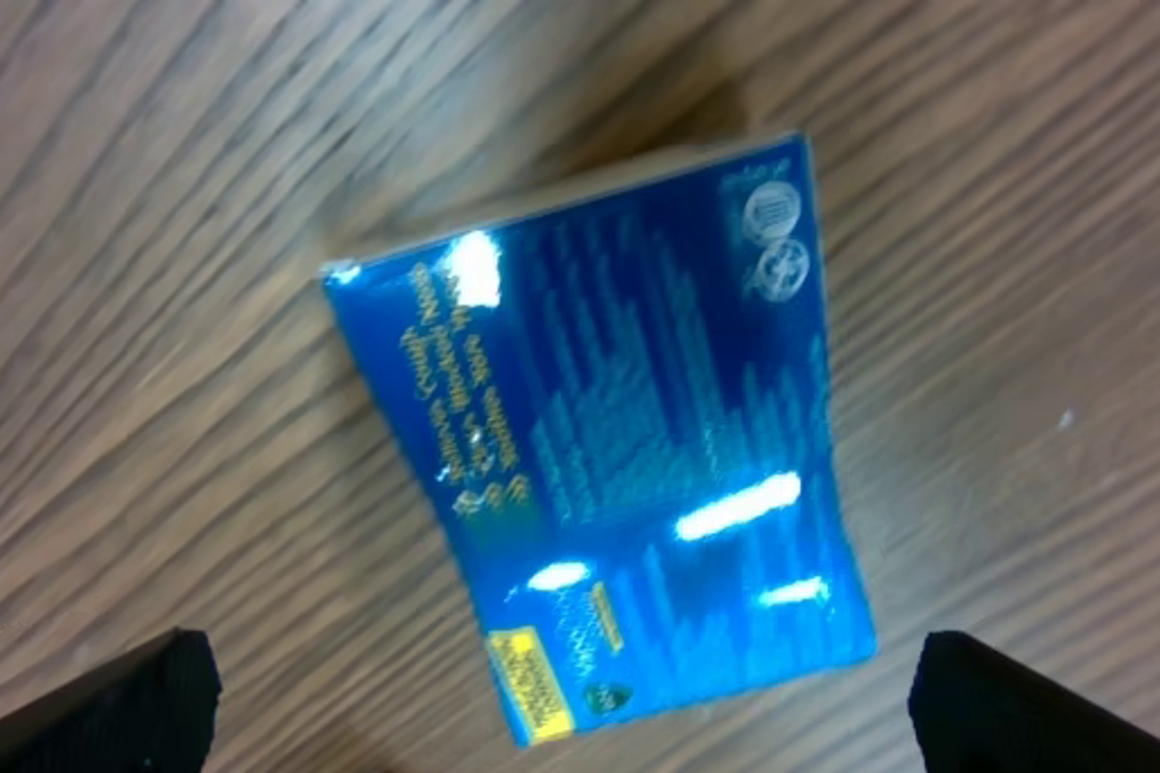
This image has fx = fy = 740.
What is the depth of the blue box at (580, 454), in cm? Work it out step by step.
Physical size ≈ 7.5 cm
Edge pixels: (427, 494), (828, 390)
Size in pixels = √((828 - 427)² + (494 - 390)²) = 414 px
Distance = focal length · physical size / size in pixels = 740 · 7.5 / 414 = 13.4 cm
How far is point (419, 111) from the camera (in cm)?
13.9
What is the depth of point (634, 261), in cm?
12.1
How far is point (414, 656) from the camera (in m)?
0.19
